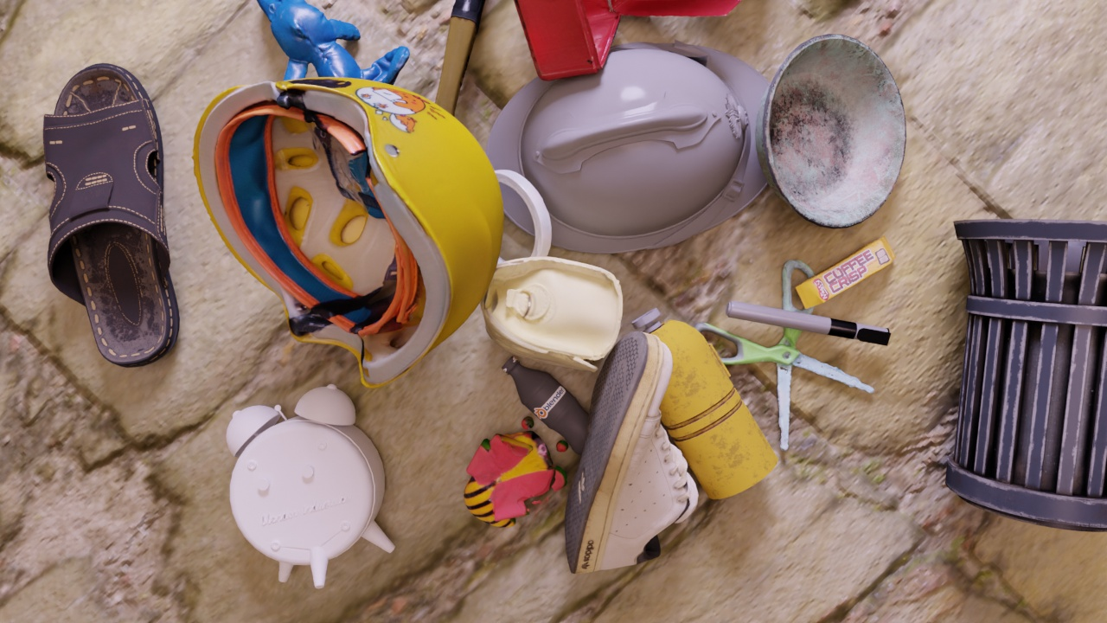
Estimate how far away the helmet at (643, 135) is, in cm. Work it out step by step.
Edges: (486, 147), (756, 147)
True size across the view ≈ 22.4 cm
Size in pixels = 756 - 486 = 270 px
Focal length ≈ 790 px
Depth = focal length · true size / size in pixels = 790 · 22.4 / 270 = 65.5 cm
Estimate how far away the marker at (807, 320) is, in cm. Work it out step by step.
Edges: (726, 307), (889, 336)
True size across the view ≈ 14.5 cm
Size in pixels = √((889 - 726)² + (336 - 307)²) = 166 px
Depth = focal length · true size / size in pixels = 790 · 14.5 / 166 = 69.0 cm
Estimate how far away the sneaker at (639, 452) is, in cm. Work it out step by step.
Edges: (648, 333), (592, 571)
True size across the view ≈ 20.0 cm
Size in pixels = √((648 - 592)² + (571 - 333)²) = 244 px
Depth = focal length · true size / size in pixels = 790 · 20.0 / 244 = 64.8 cm
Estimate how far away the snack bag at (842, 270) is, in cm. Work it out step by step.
Edges: (800, 300), (890, 247)
True size across the view ≈ 9.2 cm
Size in pixels = √((890 - 800)² + (300 - 247)²) = 104 px
Depth = focal length · true size / size in pixels = 790 · 9.2 / 104 = 69.9 cm
